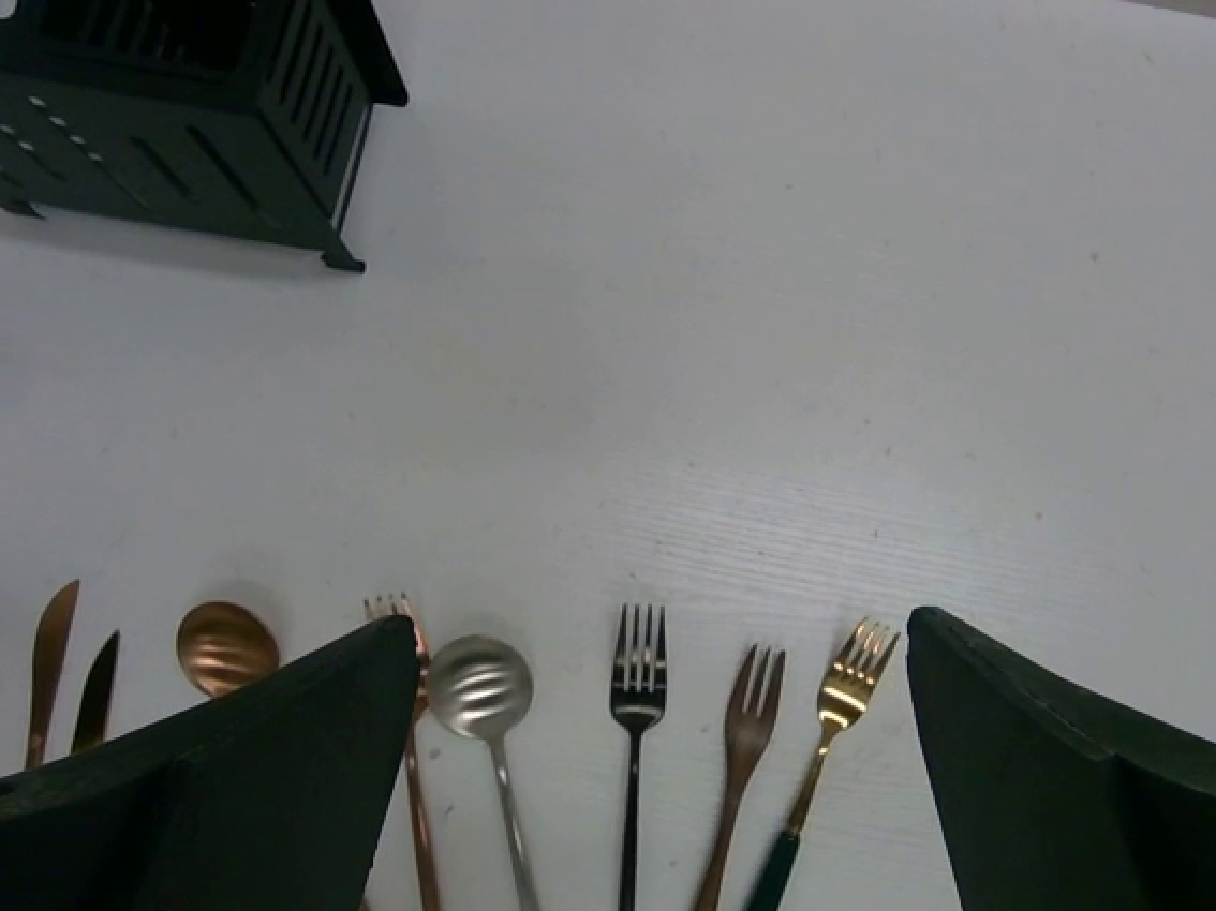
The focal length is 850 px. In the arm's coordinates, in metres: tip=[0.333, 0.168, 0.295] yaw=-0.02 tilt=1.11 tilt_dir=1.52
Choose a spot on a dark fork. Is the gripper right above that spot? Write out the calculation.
Dark fork: pixel (640, 652)
Spot straight below the gripper: (653, 692)
Error right in the picture ≈ -0.006 m
Error up in the picture ≈ 0.019 m
Picture right, in the arm's axes = (cos(yaw), sin(yaw)) = (cos(-0.02), sin(-0.02)) = (1.000, -0.020)
Picture up, in the arm's axes = (-sin(yaw), cos(yaw)) = (0.020, 1.000)
Move = error right * picture right + error up * picture up = -0.006 * (1.000, -0.020) + 0.019 * (0.020, 1.000) = (-0.006, 0.019) m
Goal = tip + move = (0.333, 0.168) + (-0.006, 0.019) = (0.327, 0.187) m
Length of the move = sqrt((-0.006)^2 + 0.019^2) = 0.01992 m
Lined up (within 0.02 m)? 0.01992 < 0.02, so yes
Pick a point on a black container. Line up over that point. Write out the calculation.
Black container: pixel (211, 116)
Spot straight below the gripper: (653, 692)
Error right in the picture ≈ -0.169 m
Error up in the picture ≈ 0.211 m
Picture right, in the arm's axes = (cos(yaw), sin(yaw)) = (cos(-0.02), sin(-0.02)) = (1.000, -0.020)
Picture up, in the arm's axes = (-sin(yaw), cos(yaw)) = (0.020, 1.000)
Move = error right * picture right + error up * picture up = -0.169 * (1.000, -0.020) + 0.211 * (0.020, 1.000) = (-0.165, 0.214) m
Goal = tip + move = (0.333, 0.168) + (-0.165, 0.214) = (0.168, 0.382) m
Length of the move = sqrt((-0.165)^2 + 0.214^2) = 0.270 m
Lined up already (within 0.02 m)? 0.270 >= 0.02, so no
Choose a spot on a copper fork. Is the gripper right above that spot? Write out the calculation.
Copper fork: pixel (425, 862)
Spot straight below the gripper: (653, 692)
Error right in the picture ≈ -0.104 m
Error up in the picture ≈ -0.076 m
Picture right, in the arm's axes = (cos(yaw), sin(yaw)) = (cos(-0.02), sin(-0.02)) = (1.000, -0.020)
Picture up, in the arm's axes = (-sin(yaw), cos(yaw)) = (0.020, 1.000)
Move = error right * picture right + error up * picture up = -0.104 * (1.000, -0.020) + (-0.076) * (0.020, 1.000) = (-0.106, -0.074) m
Goal = tip + move = (0.333, 0.168) + (-0.106, -0.074) = (0.227, 0.094) m
Length of the move = sqrt((-0.106)^2 + (-0.074)^2) = 0.129 m
Lined up (within 0.02 m)? 0.129 >= 0.02, so no
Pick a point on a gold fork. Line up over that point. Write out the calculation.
Gold fork: pixel (861, 663)
Spot straight below the gripper: (653, 692)
Error right in the picture ≈ 0.102 m
Error up in the picture ≈ 0.013 m
Picture right, in the arm's axes = (cos(yaw), sin(yaw)) = (cos(-0.02), sin(-0.02)) = (1.000, -0.020)
Picture up, in the arm's axes = (-sin(yaw), cos(yaw)) = (0.020, 1.000)
Move = error right * picture right + error up * picture up = 0.102 * (1.000, -0.020) + 0.013 * (0.020, 1.000) = (0.102, 0.011) m
Goal = tip + move = (0.333, 0.168) + (0.102, 0.011) = (0.435, 0.179) m
Length of the move = sqrt(0.102^2 + 0.011^2) = 0.103 m
Lined up already (within 0.02 m)? 0.103 >= 0.02, so no
